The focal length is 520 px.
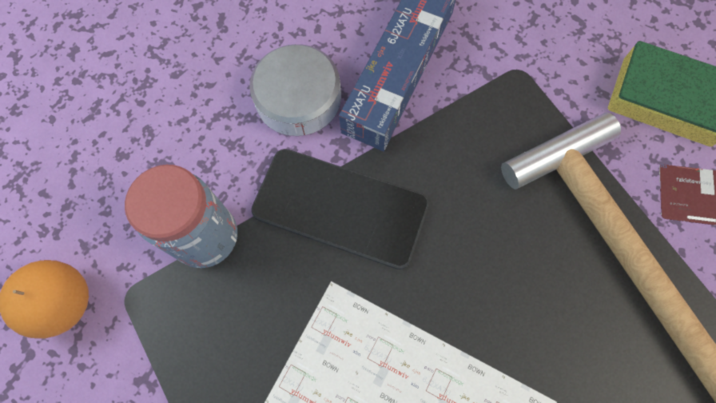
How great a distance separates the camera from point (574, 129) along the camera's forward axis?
471mm

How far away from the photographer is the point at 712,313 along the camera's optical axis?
1.442 ft

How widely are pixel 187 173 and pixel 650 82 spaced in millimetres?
419

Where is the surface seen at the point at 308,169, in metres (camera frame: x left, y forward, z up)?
(0.046, 0.479, 0.029)

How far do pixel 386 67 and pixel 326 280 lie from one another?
0.662ft

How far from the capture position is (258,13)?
54.8 centimetres

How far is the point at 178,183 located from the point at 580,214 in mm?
347

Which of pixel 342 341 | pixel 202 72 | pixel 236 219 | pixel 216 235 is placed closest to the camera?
pixel 216 235

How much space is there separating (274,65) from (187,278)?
0.212 meters

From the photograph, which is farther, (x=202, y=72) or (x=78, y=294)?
(x=202, y=72)

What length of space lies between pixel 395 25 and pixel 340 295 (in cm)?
25.8

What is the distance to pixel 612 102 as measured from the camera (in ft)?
1.618

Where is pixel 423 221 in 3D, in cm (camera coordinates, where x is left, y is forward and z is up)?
(-5.8, 46.3, -1.8)

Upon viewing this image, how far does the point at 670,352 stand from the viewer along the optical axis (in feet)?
1.411

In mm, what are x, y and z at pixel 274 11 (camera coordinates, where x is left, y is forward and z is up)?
(89, 548, 202)

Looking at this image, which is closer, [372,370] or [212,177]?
[372,370]

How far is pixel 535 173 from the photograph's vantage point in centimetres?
46.0

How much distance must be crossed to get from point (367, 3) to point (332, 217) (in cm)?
24.3

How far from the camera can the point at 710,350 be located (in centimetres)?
40.6

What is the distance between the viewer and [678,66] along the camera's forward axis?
0.484 m

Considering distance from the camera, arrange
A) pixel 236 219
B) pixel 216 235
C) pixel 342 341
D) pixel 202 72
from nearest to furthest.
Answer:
1. pixel 216 235
2. pixel 342 341
3. pixel 236 219
4. pixel 202 72

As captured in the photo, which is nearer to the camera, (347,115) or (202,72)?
(347,115)

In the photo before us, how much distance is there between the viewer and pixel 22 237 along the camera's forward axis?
1.555ft
